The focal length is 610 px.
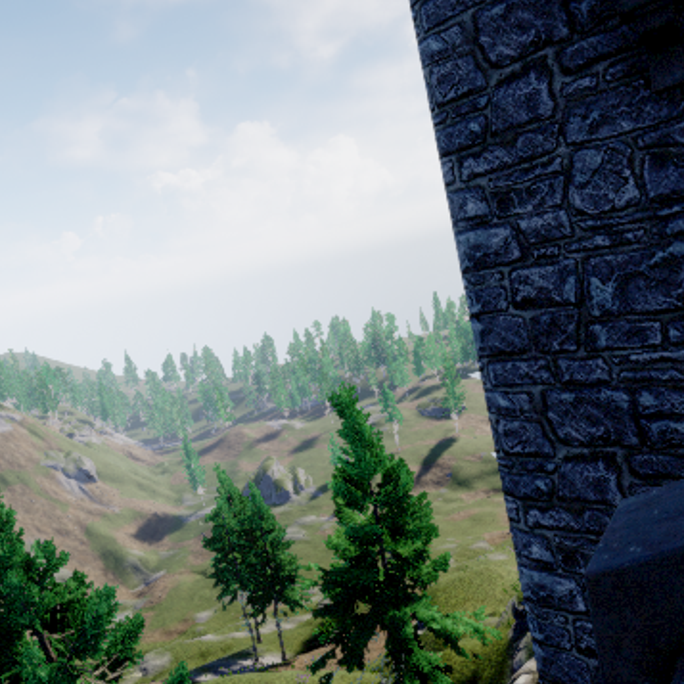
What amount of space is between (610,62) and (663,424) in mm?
4229

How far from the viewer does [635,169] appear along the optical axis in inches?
285

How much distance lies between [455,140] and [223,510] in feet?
131

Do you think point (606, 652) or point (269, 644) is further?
point (269, 644)

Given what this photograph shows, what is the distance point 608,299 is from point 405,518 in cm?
1096

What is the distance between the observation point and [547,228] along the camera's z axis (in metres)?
7.97

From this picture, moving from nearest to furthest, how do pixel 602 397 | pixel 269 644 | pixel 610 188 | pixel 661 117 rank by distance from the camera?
pixel 661 117, pixel 610 188, pixel 602 397, pixel 269 644

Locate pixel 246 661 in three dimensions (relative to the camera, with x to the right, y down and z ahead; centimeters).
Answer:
(-741, 2404, 4601)

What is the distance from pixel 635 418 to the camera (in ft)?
25.8

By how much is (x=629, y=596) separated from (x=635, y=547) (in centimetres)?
35

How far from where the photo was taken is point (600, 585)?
15.4ft

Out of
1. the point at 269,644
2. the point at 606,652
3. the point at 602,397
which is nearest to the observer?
the point at 606,652

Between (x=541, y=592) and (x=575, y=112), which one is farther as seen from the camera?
(x=541, y=592)

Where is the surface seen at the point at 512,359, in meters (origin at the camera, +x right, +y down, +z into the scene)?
(2.29, 0.23, 8.65)

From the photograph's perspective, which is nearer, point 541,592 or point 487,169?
point 487,169

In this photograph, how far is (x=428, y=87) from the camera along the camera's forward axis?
860cm

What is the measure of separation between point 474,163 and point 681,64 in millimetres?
2493

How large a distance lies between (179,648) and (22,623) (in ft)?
164

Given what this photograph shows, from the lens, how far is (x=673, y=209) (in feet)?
23.3

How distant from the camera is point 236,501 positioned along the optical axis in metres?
49.2

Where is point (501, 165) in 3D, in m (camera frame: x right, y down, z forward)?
(2.02, -2.30, 8.14)

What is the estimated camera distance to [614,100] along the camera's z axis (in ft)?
23.6

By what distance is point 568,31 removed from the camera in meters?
7.31
